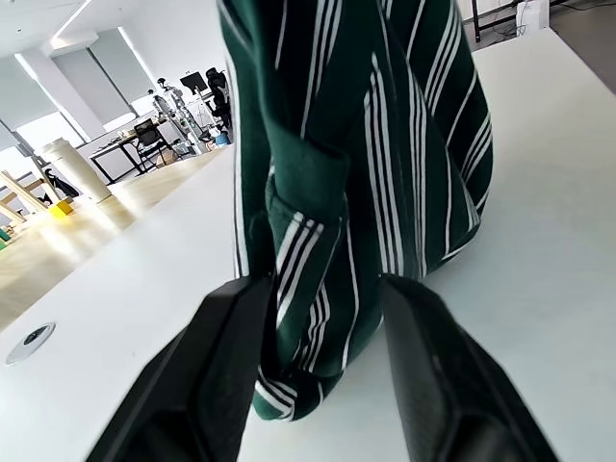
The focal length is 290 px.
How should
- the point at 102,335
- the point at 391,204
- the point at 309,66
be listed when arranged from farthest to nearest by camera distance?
the point at 102,335 > the point at 391,204 > the point at 309,66

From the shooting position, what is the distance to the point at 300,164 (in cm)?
8.1

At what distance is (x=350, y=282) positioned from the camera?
0.116 m

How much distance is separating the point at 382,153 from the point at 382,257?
4.0 centimetres

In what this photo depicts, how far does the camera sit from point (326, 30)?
0.280 ft

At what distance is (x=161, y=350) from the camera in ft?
0.203

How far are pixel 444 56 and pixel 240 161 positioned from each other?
0.377ft

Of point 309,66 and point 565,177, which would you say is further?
point 565,177

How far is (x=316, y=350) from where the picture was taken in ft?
0.392

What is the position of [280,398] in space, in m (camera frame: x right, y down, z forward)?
(-0.013, 0.057, 0.111)

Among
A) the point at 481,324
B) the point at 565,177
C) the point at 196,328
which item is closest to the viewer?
the point at 196,328

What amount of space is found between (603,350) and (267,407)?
5.64 inches

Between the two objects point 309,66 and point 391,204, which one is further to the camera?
point 391,204

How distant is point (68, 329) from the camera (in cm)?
31.5

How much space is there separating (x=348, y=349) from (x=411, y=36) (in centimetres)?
14.1

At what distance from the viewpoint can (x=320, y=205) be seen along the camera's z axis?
0.278 feet

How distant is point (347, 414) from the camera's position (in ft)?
0.459

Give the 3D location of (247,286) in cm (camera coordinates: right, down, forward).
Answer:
(-1.9, 1.0, 8.0)

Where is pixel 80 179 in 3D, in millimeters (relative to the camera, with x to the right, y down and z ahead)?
(-662, -201, 822)

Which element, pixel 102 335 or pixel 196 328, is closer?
pixel 196 328

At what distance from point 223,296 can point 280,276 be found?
23mm

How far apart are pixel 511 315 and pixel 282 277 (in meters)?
0.127

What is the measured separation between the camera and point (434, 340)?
0.210ft
